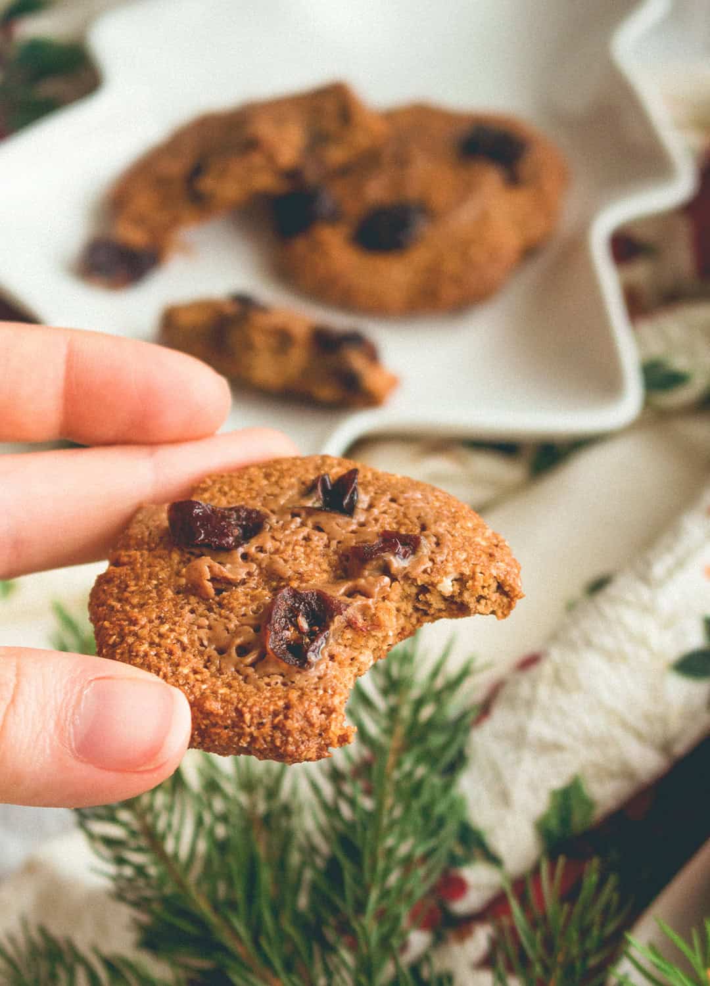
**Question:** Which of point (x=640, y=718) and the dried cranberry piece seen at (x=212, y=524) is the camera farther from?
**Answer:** Point (x=640, y=718)

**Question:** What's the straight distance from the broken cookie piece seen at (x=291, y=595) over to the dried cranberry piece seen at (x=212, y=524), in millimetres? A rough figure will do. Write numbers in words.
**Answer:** Sixteen millimetres

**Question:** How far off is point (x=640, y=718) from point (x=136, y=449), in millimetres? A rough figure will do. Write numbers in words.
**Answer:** Ninety-two millimetres

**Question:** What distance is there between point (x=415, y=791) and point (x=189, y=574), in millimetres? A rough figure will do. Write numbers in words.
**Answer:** Forty-eight millimetres

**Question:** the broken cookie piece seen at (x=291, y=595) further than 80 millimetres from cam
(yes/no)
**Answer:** Yes

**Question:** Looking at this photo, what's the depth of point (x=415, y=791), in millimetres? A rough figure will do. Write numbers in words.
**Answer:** Two hundred thirteen millimetres

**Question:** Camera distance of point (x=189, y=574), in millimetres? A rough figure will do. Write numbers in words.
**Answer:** One hundred ninety-two millimetres

